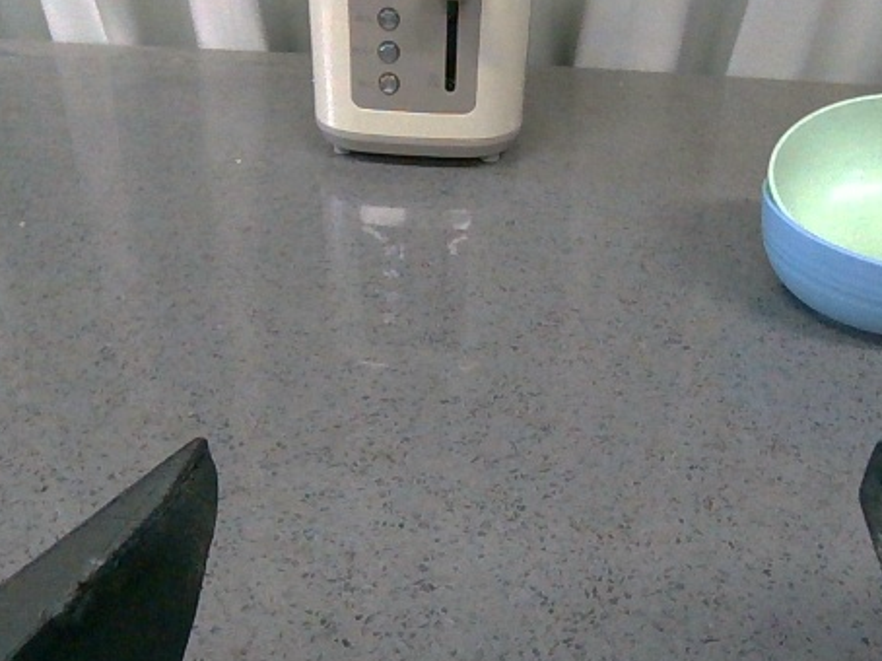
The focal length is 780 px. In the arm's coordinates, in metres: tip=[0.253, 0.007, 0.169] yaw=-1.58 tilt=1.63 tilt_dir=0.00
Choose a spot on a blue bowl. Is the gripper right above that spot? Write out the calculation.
Blue bowl: at (859, 292)
Where the gripper would land: below the picture
Gap right in the picture: about 0.176 m
Gap up in the picture: about 0.235 m
Picture right, in the arm's axes = (cos(yaw), sin(yaw)) = (cos(-1.58), sin(-1.58)) = (-0.009, -1.000)
Picture up, in the arm's axes = (-sin(yaw), cos(yaw)) = (1.000, -0.009)
Move = gap right * picture right + gap up * picture up = 0.176 * (-0.009, -1.000) + 0.235 * (1.000, -0.009) = (0.233, -0.178) m
Target = tip + move = (0.253, 0.007) + (0.233, -0.178) = (0.486, -0.171) m
Length of the move = sqrt(0.233^2 + (-0.178)^2) = 0.293 m
Lined up (within 0.02 m)? 0.293 >= 0.02, so no
